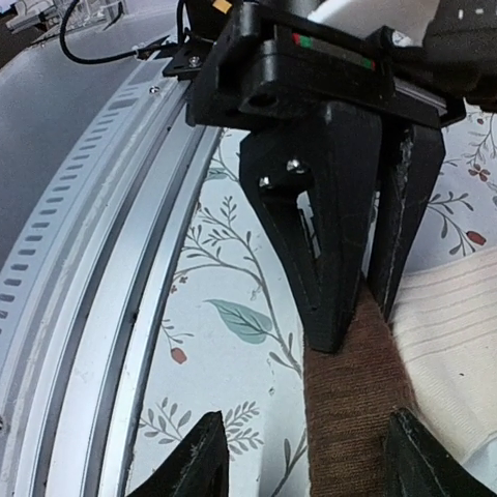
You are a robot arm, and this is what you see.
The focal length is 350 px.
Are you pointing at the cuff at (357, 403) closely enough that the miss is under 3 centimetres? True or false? True.
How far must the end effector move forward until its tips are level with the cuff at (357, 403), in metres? 0.008
